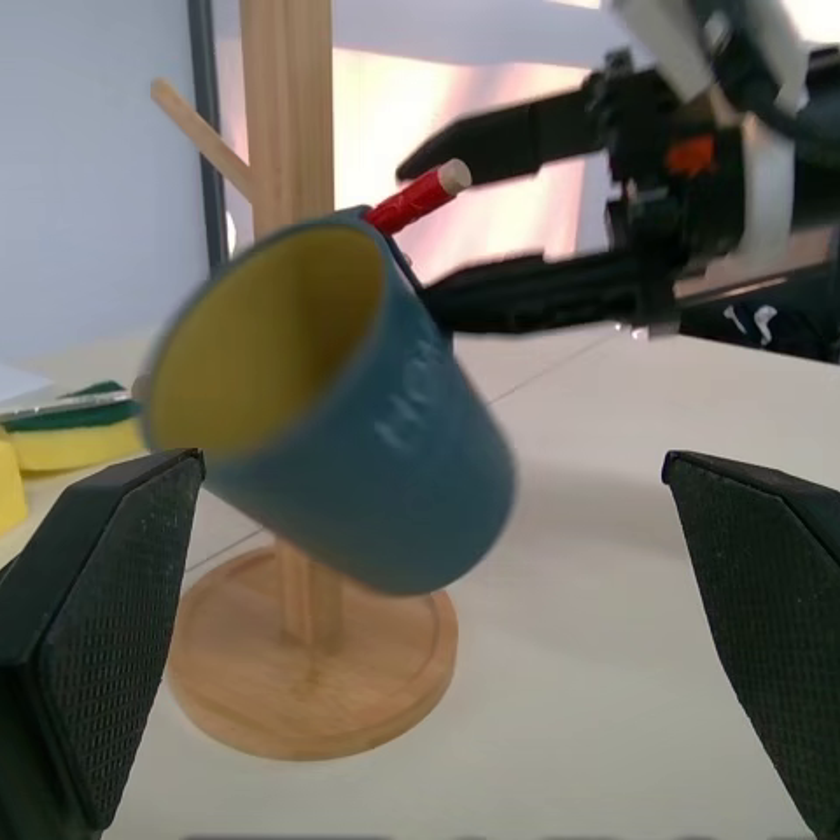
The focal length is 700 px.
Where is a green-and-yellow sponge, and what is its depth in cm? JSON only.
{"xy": [81, 438], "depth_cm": 44.6}
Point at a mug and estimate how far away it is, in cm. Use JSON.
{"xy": [329, 406], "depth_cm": 15.1}
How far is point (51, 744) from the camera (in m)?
0.061
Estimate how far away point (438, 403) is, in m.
0.171
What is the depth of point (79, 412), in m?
0.458
